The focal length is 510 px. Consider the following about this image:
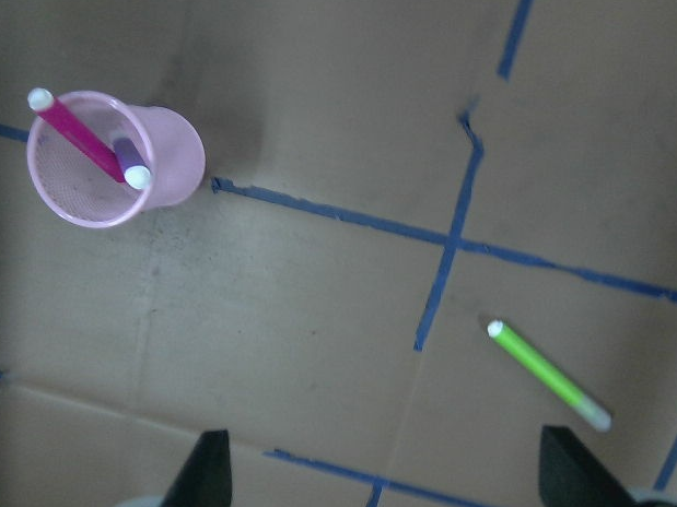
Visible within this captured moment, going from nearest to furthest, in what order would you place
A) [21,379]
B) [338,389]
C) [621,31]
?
[621,31], [338,389], [21,379]

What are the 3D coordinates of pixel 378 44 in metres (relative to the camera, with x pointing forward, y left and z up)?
(0.390, -0.031, 0.162)

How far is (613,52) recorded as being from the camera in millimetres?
371

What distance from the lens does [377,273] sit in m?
0.429

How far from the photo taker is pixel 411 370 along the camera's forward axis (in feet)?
1.456

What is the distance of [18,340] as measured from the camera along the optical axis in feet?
1.594

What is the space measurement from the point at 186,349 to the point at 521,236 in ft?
1.017

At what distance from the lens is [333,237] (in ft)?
1.401

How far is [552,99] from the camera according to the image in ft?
1.258

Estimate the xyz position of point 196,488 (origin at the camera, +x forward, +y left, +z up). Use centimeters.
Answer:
(11.3, 3.2, -5.3)

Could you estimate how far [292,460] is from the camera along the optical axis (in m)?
0.478

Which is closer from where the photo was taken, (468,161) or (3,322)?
(468,161)

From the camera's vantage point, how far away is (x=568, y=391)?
1.375 feet

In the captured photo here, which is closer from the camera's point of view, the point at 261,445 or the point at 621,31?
the point at 621,31

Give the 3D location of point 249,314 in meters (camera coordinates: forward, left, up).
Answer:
(0.451, 0.079, -0.054)

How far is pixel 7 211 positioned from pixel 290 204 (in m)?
0.260

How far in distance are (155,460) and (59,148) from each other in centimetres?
31.0

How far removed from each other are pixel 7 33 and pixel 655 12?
1.681ft

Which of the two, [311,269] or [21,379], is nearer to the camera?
[311,269]

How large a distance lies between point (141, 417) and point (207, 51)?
13.38 inches

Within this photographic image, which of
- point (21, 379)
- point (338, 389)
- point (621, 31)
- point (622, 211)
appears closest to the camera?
point (621, 31)

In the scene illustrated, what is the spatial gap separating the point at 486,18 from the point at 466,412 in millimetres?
326

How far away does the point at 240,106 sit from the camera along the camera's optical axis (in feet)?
1.354
